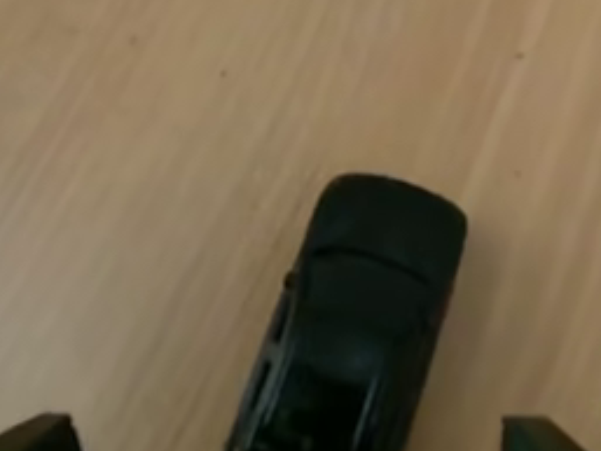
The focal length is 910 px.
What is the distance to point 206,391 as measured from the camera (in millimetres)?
167

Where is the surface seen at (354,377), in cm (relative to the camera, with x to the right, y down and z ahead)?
(0.9, 2.4, 14.4)

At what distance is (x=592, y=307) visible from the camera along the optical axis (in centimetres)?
16.4

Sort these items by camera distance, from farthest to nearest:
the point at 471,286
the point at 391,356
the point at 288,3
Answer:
1. the point at 288,3
2. the point at 471,286
3. the point at 391,356

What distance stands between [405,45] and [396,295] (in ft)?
0.195

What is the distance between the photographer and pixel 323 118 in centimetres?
18.0

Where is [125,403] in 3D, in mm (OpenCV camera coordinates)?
(-31, 32, 167)

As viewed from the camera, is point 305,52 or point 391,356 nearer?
point 391,356

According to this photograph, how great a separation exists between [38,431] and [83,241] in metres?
0.064

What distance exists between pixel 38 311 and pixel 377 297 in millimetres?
66

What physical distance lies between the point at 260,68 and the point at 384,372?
7.1 cm

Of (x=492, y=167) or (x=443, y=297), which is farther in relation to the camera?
(x=492, y=167)

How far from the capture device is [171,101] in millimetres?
184

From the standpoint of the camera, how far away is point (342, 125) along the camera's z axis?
179 millimetres

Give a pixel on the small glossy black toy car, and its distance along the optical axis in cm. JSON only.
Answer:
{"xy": [344, 368], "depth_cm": 14.5}

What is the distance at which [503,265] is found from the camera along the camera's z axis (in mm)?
168

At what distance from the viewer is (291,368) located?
0.146 metres

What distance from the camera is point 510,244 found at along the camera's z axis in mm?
169
